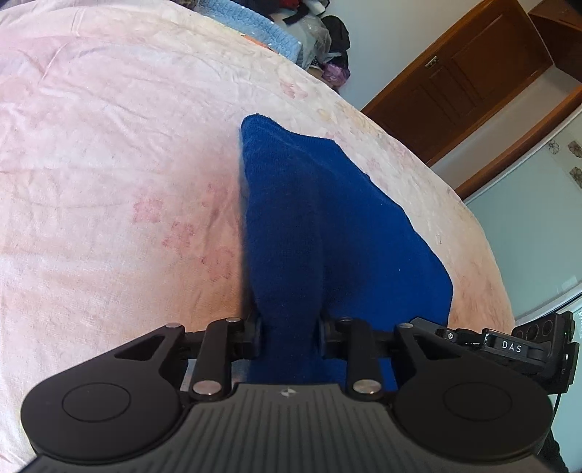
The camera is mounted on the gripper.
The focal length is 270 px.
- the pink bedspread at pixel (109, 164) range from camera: 13 cm.
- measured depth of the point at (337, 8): 133 cm.
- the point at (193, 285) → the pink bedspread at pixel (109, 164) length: 9 cm.
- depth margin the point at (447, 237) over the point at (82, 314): 33 cm.
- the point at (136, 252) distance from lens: 12 cm.
